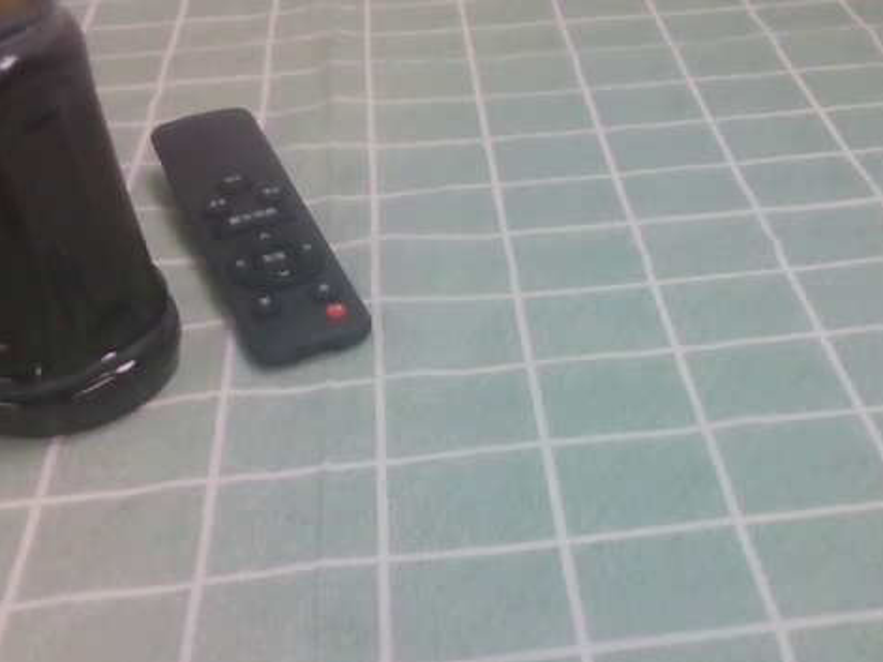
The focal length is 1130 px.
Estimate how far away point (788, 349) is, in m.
0.384
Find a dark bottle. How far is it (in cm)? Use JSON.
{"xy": [85, 310], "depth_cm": 33.4}
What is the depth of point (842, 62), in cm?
55.2
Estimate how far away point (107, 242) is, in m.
0.333
